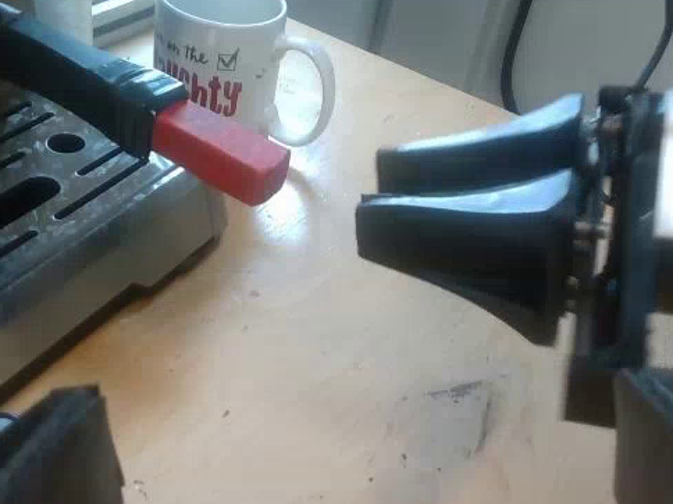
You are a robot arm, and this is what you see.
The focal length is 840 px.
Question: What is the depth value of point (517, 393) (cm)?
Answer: about 43.9 centimeters

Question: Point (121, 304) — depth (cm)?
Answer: about 43.6 centimeters

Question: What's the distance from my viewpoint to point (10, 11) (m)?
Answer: about 0.333 meters

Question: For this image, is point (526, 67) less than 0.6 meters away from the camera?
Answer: no

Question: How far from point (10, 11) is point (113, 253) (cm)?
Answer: about 11.6 centimeters

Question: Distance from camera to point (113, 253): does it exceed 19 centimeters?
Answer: yes

